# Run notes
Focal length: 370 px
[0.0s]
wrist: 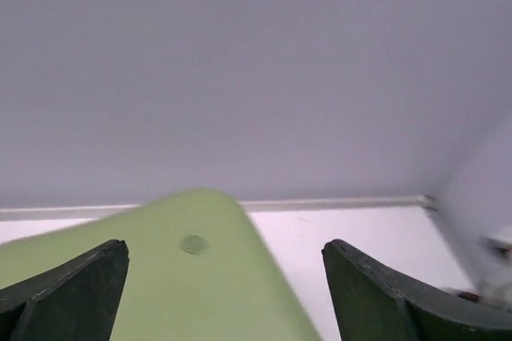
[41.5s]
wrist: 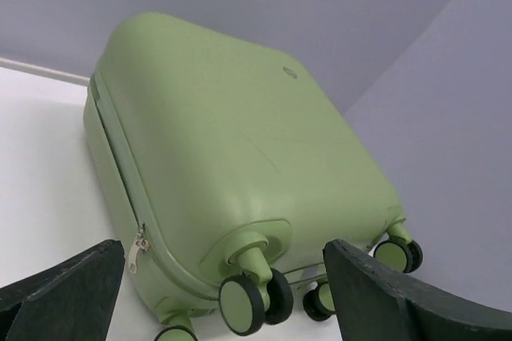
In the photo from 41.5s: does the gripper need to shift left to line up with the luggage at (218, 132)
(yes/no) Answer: yes
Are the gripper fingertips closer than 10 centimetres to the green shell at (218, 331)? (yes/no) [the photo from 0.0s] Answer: no
